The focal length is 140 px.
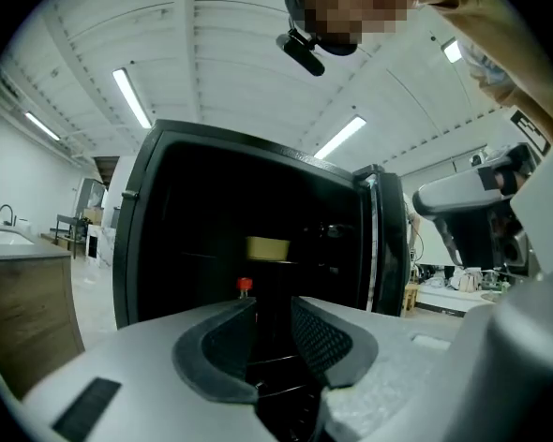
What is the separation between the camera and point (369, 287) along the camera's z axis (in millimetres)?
198

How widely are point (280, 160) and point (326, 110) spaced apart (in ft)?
7.30

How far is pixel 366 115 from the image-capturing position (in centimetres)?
159.8

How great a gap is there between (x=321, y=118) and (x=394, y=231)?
232.8cm

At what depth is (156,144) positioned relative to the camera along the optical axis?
12.8cm

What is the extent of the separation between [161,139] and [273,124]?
246.9cm

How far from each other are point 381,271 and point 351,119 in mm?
2022

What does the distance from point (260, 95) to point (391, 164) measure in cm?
285.8

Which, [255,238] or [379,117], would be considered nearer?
[255,238]

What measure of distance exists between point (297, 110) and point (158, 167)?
7.558 feet

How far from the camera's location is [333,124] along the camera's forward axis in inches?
74.83

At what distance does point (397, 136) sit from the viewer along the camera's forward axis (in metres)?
1.77

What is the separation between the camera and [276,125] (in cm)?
212.6

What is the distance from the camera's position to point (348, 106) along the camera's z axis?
1528mm

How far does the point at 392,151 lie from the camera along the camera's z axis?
2.16 metres

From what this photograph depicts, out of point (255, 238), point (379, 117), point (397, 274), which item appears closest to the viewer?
point (397, 274)

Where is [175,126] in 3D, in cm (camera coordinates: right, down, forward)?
(-12.6, -11.9, 13.7)

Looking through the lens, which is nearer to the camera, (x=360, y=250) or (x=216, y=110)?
(x=360, y=250)

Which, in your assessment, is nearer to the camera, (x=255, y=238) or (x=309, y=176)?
(x=309, y=176)

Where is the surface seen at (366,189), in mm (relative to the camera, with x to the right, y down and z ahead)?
(168, -60, 235)

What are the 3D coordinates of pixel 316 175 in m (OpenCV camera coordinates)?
(0.060, -0.069, 0.204)

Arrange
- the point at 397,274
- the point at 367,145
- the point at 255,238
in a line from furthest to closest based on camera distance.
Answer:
1. the point at 367,145
2. the point at 255,238
3. the point at 397,274

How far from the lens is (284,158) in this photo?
18.6 centimetres
